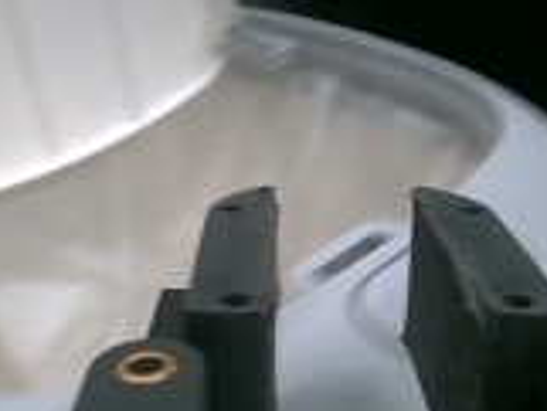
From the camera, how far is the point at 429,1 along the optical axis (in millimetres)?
1583

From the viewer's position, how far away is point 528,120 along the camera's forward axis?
190 mm

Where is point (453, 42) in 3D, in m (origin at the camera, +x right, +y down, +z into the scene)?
(0.381, -0.345, 1.565)

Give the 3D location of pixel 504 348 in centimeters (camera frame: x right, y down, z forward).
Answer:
(2.4, 1.5, 7.6)

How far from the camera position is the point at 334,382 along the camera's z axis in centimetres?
11.7

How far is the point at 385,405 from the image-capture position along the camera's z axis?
10.4 centimetres

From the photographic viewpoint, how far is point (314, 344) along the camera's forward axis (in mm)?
123

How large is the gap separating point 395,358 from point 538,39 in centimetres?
139.9

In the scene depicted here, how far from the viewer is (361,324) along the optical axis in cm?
12.3

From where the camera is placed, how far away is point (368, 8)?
5.453ft

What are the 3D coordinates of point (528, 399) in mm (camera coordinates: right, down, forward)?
(27, 20, 77)

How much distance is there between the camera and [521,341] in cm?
7.6

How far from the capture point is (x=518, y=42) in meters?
1.43
